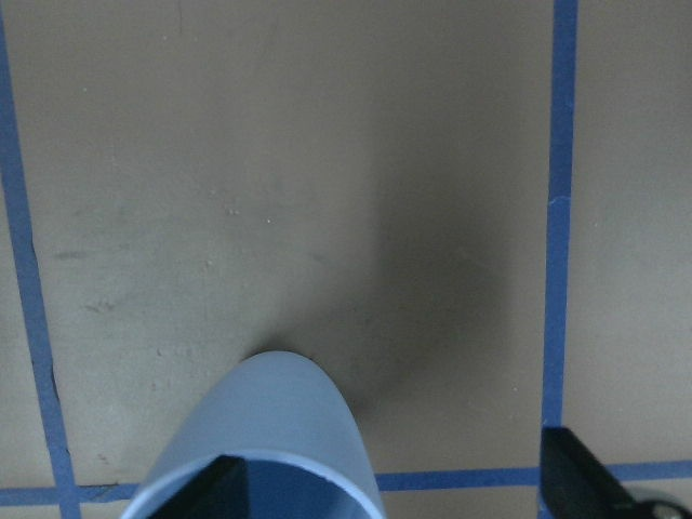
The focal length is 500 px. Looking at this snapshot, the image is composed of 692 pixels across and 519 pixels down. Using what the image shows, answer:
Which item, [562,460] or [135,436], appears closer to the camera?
[562,460]

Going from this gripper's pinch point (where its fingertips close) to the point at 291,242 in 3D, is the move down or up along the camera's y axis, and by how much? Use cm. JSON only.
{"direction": "up", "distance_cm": 6.5}

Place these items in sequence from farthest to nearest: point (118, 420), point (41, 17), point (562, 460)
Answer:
point (118, 420) > point (41, 17) > point (562, 460)

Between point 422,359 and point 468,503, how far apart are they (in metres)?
0.079

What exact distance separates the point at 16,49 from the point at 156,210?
85mm

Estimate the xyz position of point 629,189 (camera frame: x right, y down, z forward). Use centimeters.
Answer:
(12.3, -3.1, 21.9)

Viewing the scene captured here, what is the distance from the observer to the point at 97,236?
0.220 meters

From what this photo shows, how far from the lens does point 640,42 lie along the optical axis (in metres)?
0.208

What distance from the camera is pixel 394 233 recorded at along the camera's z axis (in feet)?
0.727

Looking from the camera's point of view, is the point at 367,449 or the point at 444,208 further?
the point at 367,449

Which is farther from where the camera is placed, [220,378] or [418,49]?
[220,378]

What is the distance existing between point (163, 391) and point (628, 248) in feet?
0.728

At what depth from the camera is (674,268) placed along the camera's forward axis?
8.91 inches

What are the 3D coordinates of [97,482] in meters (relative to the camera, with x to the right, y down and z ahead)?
(-0.121, 0.108, 0.243)

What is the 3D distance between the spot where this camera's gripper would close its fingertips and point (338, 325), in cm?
7.6

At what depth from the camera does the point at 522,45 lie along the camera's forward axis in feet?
0.681

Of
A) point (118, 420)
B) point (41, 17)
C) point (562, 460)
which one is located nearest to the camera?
point (562, 460)

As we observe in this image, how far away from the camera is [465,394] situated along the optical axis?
0.237 metres

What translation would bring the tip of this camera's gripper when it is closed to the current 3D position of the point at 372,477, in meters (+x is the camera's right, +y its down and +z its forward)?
(-0.004, 0.015, 0.007)

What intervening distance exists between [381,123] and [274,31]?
2.25 inches

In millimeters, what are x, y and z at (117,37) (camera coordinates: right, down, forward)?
(-94, -91, 205)

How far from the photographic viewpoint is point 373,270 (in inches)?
8.85

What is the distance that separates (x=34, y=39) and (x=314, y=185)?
129 mm

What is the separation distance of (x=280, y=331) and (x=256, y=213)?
0.055 metres

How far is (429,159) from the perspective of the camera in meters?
0.216

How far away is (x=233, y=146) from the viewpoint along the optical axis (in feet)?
0.701

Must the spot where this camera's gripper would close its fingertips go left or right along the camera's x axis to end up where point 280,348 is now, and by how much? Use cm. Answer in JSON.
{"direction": "left", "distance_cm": 4.3}
